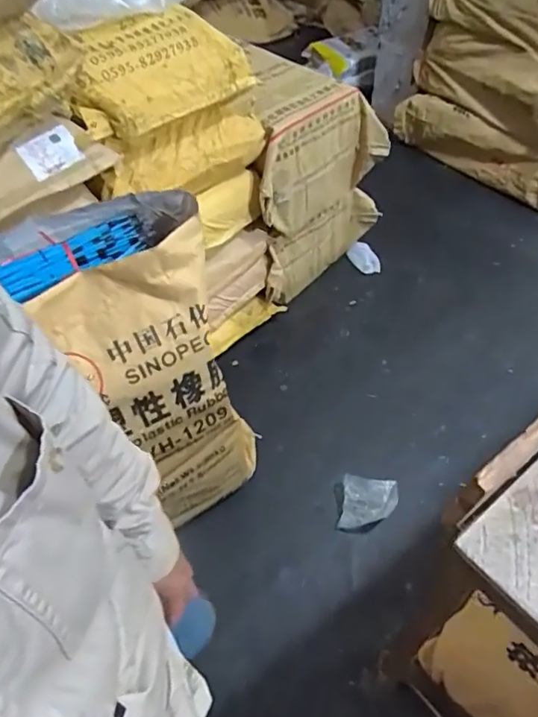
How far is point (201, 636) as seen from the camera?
77.9 centimetres

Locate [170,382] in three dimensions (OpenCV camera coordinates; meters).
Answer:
(-0.176, 0.044, 0.963)

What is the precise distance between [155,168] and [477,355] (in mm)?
1066

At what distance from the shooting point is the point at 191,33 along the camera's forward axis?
110.0cm

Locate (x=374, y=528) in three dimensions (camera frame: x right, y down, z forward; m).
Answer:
(0.255, 0.410, 1.263)

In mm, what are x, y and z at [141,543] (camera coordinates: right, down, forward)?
(-122, 178, 510)

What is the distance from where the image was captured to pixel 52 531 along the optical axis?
0.814 feet

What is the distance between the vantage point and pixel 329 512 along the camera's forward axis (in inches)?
51.10

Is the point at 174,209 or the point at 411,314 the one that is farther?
the point at 411,314

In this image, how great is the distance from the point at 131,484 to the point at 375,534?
909mm

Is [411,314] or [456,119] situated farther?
[456,119]

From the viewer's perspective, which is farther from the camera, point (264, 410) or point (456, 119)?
point (456, 119)

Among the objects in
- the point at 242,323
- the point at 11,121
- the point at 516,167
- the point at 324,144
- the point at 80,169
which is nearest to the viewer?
the point at 11,121

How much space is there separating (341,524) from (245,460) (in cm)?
28.0

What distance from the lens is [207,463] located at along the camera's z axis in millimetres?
1185

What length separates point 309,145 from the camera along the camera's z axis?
1.364 metres

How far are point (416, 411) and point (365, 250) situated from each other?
2.124 ft

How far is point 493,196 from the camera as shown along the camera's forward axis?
208.1 centimetres

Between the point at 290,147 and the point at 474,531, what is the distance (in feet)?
3.482

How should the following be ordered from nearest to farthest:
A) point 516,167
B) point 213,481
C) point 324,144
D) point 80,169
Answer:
point 80,169 → point 213,481 → point 324,144 → point 516,167

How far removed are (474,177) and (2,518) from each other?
2.235 m

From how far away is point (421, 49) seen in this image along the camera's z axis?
2.003m

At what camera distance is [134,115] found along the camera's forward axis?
40.61 inches
